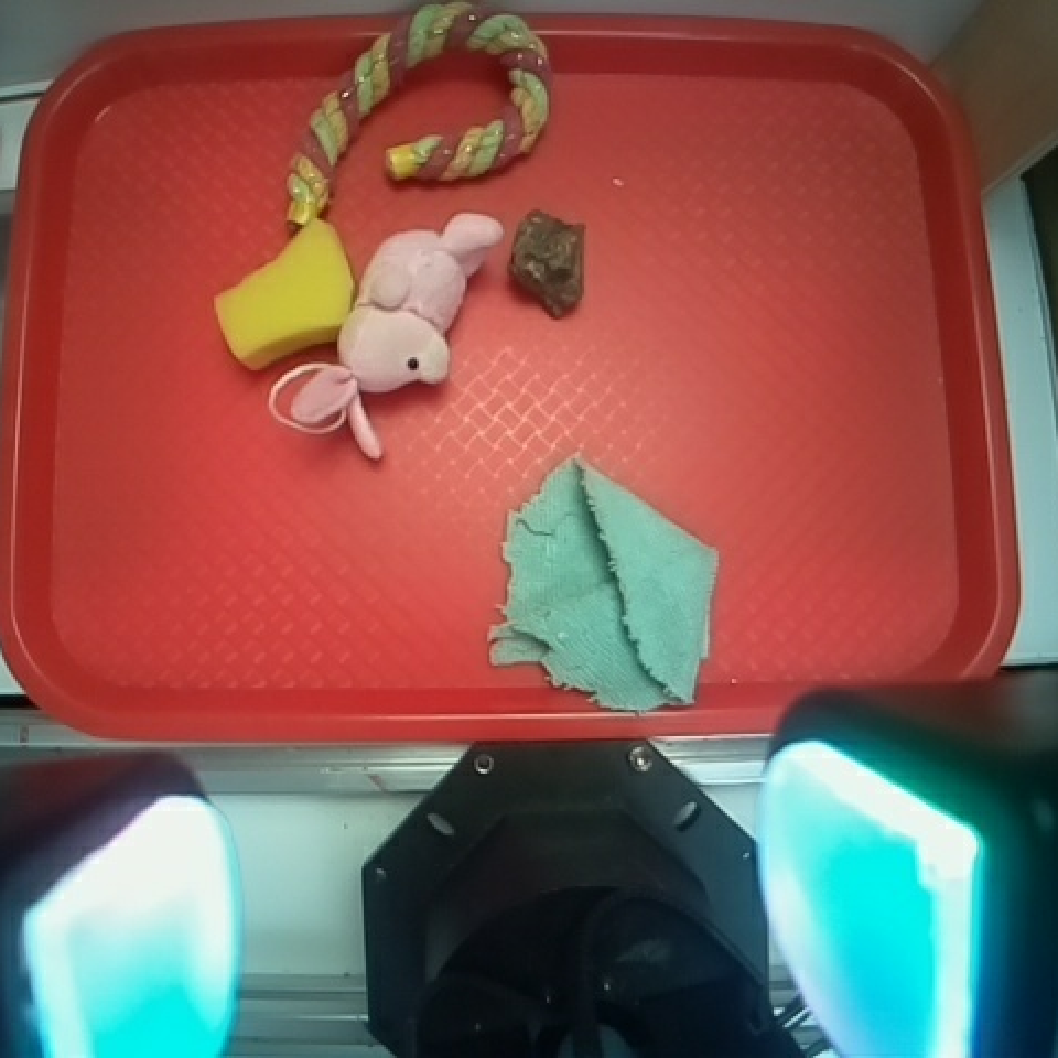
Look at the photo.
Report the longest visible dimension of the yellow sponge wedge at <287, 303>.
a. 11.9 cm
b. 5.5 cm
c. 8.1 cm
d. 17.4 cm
b.
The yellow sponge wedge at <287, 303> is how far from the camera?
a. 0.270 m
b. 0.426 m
a.
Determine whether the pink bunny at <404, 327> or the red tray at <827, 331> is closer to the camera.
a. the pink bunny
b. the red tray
a.
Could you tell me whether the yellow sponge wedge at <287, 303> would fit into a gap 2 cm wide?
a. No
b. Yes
a.
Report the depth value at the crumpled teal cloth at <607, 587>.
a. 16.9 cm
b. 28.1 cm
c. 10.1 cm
b.
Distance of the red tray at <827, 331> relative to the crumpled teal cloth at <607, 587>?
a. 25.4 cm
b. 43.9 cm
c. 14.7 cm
c.
